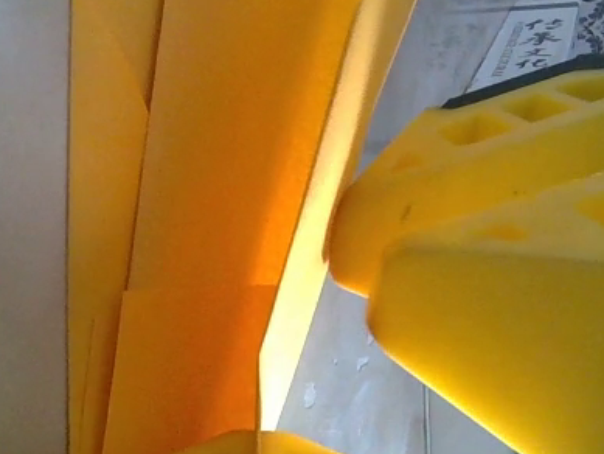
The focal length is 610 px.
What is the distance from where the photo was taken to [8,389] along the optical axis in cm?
6.4

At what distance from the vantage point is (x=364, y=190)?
0.09 meters

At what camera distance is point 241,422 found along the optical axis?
8.9 centimetres

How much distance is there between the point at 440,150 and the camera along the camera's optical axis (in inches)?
4.00

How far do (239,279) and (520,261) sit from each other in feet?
0.12

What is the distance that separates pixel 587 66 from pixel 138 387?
0.333ft

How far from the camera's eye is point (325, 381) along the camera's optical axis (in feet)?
0.51

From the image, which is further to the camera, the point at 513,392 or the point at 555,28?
the point at 555,28

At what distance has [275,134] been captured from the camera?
83mm

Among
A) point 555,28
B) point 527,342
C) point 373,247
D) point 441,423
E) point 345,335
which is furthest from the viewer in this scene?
point 555,28

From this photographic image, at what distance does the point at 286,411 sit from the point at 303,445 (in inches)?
2.05

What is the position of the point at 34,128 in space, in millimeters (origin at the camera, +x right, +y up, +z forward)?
(-29, 11, 64)

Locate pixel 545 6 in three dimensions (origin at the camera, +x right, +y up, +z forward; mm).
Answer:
(155, 140, 404)

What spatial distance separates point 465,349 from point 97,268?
1.84 inches

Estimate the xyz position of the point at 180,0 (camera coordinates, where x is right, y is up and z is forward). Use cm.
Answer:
(-1.6, 3.0, 8.0)

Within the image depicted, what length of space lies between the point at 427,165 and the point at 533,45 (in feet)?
0.92

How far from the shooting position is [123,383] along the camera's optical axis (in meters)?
0.08

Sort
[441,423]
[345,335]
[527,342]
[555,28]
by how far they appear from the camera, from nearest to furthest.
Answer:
[527,342], [345,335], [441,423], [555,28]

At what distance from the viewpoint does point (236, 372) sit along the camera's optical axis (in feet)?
0.28

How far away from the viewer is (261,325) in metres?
0.09

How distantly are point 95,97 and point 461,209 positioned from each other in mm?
57

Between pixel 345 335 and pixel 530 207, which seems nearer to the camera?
pixel 530 207

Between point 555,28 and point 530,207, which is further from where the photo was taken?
point 555,28
